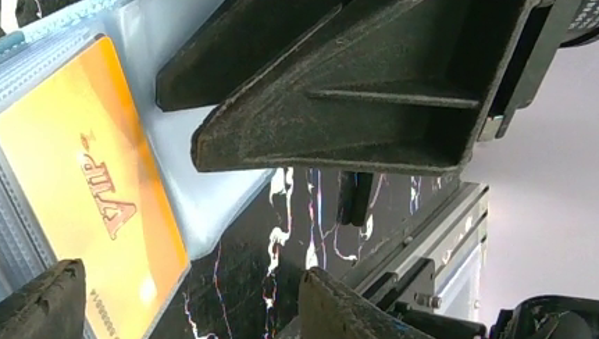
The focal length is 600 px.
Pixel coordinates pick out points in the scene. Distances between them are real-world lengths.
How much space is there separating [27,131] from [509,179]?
600 millimetres

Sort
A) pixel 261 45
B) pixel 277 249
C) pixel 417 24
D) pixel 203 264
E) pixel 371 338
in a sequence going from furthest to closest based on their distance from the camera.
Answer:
pixel 277 249 > pixel 203 264 > pixel 261 45 > pixel 417 24 > pixel 371 338

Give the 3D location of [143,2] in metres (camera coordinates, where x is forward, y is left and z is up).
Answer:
(0.183, 0.048, 0.052)

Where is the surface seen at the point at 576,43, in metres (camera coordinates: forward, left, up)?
(0.223, -0.092, 0.042)

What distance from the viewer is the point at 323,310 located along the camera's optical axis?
0.395ft

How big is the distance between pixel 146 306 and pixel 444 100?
0.353ft

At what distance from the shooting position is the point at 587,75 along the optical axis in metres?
0.603

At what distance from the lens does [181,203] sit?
205 mm

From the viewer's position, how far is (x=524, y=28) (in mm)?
183

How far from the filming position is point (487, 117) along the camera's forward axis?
193mm

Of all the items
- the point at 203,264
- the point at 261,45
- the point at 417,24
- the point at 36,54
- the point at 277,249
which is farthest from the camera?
the point at 277,249

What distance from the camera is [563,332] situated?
376 mm

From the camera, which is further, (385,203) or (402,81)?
(385,203)

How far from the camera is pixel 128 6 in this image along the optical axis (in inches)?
7.04

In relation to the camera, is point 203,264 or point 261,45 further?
point 203,264

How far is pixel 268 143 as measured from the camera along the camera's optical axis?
6.81 inches

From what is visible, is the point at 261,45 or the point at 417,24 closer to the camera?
the point at 417,24

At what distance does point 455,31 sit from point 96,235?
0.380ft

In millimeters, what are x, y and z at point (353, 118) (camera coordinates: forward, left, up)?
(182, -15, 15)

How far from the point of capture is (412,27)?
0.172 m

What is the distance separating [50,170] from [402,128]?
105 millimetres

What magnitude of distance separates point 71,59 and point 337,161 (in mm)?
81
